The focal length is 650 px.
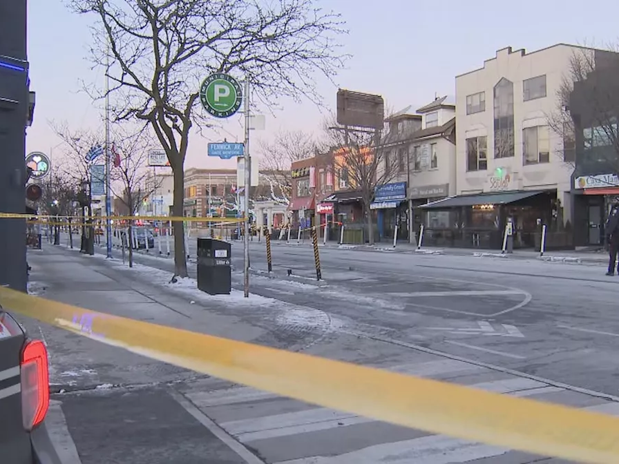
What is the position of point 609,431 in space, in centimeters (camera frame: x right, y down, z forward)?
(123, 82, 265)

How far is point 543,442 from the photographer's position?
102 inches

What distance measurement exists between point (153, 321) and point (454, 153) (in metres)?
32.9

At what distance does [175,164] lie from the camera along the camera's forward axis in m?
15.3

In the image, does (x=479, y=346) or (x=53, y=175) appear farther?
(x=53, y=175)

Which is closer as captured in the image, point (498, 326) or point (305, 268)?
point (498, 326)

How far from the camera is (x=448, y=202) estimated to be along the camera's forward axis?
123 feet

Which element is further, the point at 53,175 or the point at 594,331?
the point at 53,175

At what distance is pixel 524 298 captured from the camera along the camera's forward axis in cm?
1274

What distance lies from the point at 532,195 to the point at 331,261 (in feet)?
46.8

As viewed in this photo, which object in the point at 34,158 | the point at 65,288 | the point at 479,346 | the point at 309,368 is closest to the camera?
the point at 309,368

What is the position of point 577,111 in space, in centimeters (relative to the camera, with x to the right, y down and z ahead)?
(1145, -516, 2760)

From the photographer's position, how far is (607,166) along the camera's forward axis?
2872 cm

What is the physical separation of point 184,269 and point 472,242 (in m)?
22.6

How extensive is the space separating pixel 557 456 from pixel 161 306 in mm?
9763

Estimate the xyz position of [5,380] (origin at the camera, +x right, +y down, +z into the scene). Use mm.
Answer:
(-1051, 513, 2260)

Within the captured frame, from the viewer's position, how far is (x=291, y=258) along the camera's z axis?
2656 cm

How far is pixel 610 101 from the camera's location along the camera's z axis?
994 inches

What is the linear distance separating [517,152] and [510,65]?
495 cm

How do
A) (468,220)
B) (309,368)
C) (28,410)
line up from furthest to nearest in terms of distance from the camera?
(468,220)
(309,368)
(28,410)

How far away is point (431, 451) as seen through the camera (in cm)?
455

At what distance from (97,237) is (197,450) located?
185ft

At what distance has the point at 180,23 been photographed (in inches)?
582
